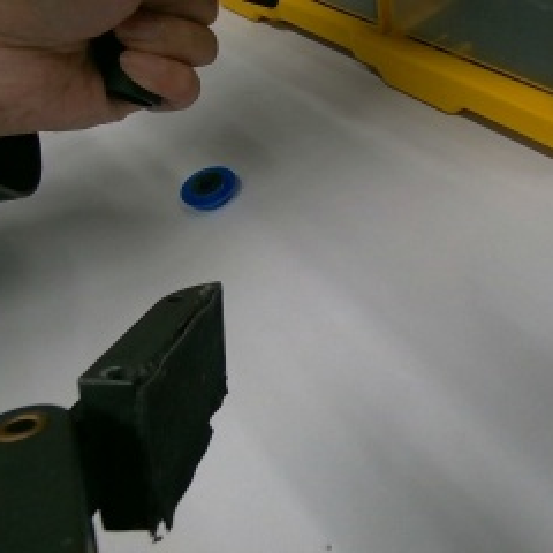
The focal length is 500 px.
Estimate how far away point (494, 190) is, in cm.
23.1
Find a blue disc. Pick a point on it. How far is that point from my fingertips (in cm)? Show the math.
Where the fingertips would meet: pixel (384, 305), depth ≈ 11.2 cm
Blue disc: pixel (208, 190), depth ≈ 25.8 cm
Ahead = object depth - fingertip depth = 25.8 - 11.2 = 14.6 cm
Right of the fingertips ≈ -7.9 cm
Down from the fingertips ≈ -5.1 cm
Total distance = √(ahead² + right² + down²) = √(14.6² + (-7.9)² + (-5.1)²) = 17.4 cm
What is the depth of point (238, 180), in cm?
26.3
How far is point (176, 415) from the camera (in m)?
0.076
